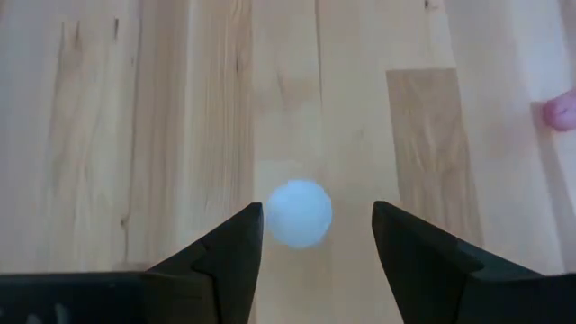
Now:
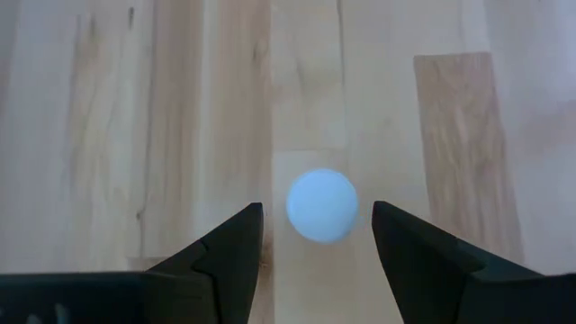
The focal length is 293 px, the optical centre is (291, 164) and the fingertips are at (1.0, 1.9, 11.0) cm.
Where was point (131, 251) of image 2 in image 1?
[116, 257]
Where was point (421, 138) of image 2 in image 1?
[394, 147]
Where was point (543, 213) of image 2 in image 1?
[502, 214]
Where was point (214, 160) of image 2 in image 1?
[198, 169]
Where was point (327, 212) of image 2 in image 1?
[304, 219]
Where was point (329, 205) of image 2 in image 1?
[306, 213]
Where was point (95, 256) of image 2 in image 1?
[79, 262]
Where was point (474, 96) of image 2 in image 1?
[441, 109]
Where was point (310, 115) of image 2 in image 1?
[289, 126]
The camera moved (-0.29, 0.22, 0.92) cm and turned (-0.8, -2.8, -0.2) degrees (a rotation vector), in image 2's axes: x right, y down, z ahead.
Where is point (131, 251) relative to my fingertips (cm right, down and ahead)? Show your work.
Same point in image 1: (116, 257)
Lens distortion: small
With the camera's turn undone = (116, 257) rotated by (0.8, 2.8, 0.2) degrees = (135, 249)
Shift in x = 135 − 131 = 4 px, too small to triangulate
Estimated depth ≈ 16.7 cm
Right of the camera = (x − centre x) × depth ÷ focal length = (131 − 291) × 16.7 ÷ 293 = -9.1 cm
Down from the camera = (y − centre y) × depth ÷ focal length = (251 − 164) × 16.7 ÷ 293 = 5.0 cm
From the fingertips = (right, down, depth) − fingertips = (-9.1, 5.0, 16.7) − (1.0, 1.9, 11.0) = (-10.1, 3.1, 5.7) cm
Between the fingers? no
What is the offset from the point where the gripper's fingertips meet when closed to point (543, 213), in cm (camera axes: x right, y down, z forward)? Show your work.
Same point in image 1: (502, 214)
Lens distortion: small
With the camera's turn undone = (502, 214) rotated by (0.8, 2.8, 0.2) degrees = (524, 212)
Shift in x = 524 − 543 = -19 px
Pixels from centre = 524 − 291 = 233 px
Depth = (focal length × move right − pixels from centre × move ahead) ÷ shift = (293 × (-0.29) − 233 × 0.92) ÷ (-19) = (-84.97 − 214.36) ÷ (-19) = -299.33 ÷ (-19) = 15.8 cm
Right of the camera ≈ 13.8 cm
Down from the camera ≈ 2.7 cm
From the fingertips = (right, down, depth) − fingertips = (13.8, 2.7, 15.8) − (1.0, 1.9, 11.0) = (12.8, 0.8, 4.8) cm
Between the fingers? no
